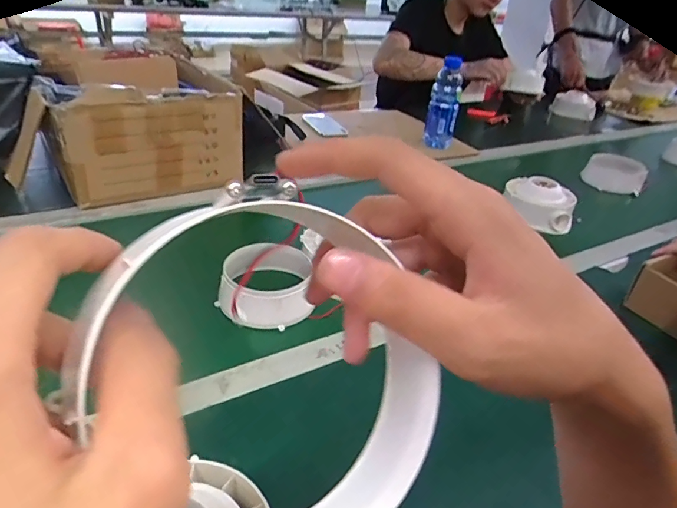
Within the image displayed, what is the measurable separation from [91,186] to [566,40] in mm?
1668

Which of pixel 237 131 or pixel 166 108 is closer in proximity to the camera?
pixel 166 108

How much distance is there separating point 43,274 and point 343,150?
0.349 feet

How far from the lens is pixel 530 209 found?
0.837 m

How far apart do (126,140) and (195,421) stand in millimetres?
491

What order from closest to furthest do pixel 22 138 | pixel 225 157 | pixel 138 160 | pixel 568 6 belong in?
pixel 22 138, pixel 138 160, pixel 225 157, pixel 568 6

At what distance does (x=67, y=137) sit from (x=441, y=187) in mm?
692

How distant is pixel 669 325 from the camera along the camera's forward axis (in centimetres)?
61.8

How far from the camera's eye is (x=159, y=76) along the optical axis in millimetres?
863

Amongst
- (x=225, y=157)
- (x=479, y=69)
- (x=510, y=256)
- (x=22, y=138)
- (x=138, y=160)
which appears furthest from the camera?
(x=479, y=69)

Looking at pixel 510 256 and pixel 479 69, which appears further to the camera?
pixel 479 69

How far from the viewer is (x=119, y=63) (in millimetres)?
820

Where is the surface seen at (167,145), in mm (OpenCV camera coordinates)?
(-285, -181, 771)

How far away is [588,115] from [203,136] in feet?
4.141

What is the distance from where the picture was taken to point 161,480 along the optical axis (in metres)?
0.107

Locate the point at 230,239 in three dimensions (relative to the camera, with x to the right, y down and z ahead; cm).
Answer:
(-23.8, -3.2, 102.2)

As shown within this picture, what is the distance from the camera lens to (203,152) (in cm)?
81.0

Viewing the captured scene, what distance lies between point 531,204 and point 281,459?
2.099ft

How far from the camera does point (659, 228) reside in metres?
0.868

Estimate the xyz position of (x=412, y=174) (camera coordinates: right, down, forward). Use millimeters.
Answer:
(27, -29, 170)

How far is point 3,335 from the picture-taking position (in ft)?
0.340

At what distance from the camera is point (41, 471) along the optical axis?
9.8 cm

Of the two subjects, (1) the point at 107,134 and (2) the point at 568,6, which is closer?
(1) the point at 107,134
